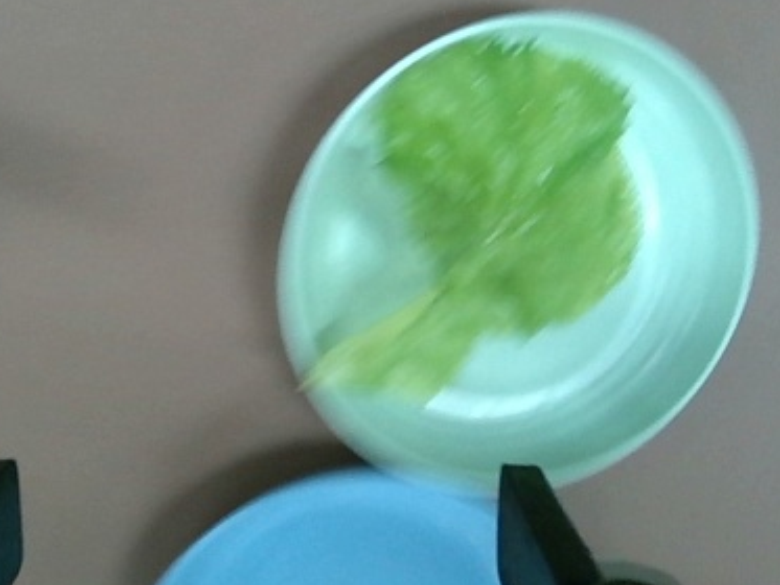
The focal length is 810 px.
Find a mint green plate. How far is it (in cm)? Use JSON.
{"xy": [569, 398], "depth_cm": 36.0}
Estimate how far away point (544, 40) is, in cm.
31.1
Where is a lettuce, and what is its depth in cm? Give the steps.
Location: (500, 132)
Edge pixels: (455, 377), (539, 49)
Size in the image = √((539 - 455)² + (377 - 49)²) = 339 px
Actual size ≈ 14.1 cm
Distance from the camera = focal length × actual size / size in the image = 810 × 14.1 / 339 = 33.7 cm
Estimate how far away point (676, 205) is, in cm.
34.8
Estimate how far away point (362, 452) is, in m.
0.360
